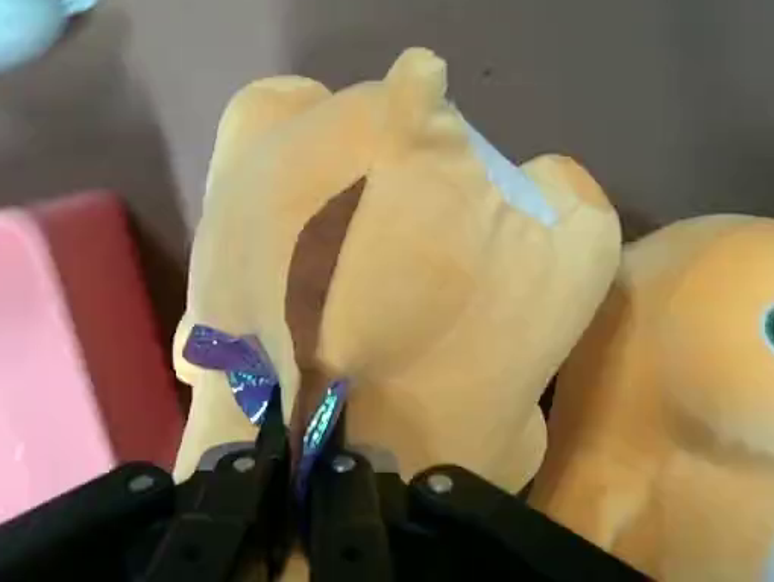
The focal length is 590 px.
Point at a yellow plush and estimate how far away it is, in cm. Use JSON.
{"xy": [361, 243], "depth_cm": 13.5}
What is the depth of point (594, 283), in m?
0.150
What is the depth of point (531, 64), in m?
0.310
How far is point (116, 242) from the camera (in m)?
0.310
